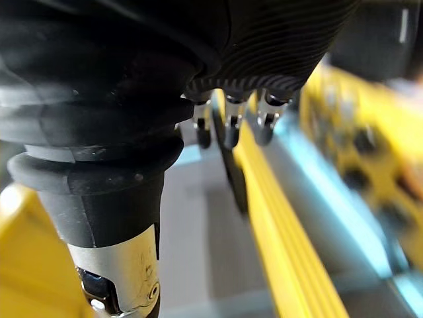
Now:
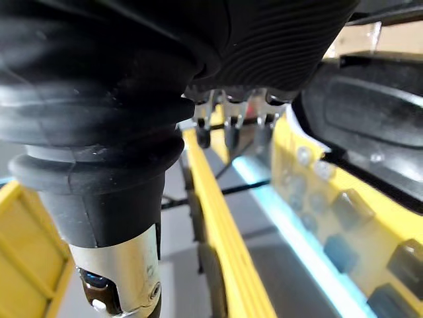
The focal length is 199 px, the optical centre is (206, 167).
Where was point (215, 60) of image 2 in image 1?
on the gripper
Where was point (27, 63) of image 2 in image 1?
on the gripper
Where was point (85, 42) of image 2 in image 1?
on the gripper
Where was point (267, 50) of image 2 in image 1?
on the gripper
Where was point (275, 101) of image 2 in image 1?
on the gripper
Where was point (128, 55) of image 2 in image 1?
on the gripper
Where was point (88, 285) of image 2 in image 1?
on the gripper
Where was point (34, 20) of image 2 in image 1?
on the gripper
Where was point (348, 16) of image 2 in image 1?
on the gripper
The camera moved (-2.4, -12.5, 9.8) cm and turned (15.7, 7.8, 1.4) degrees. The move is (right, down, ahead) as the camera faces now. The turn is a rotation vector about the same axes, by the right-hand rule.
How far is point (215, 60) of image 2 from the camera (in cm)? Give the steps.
Match in image 1: it moves with the camera, so can't triangulate
Estimated depth ≈ 6.1 cm
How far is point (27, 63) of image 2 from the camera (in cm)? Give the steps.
Match in image 1: it moves with the camera, so can't triangulate
Estimated depth ≈ 4.0 cm
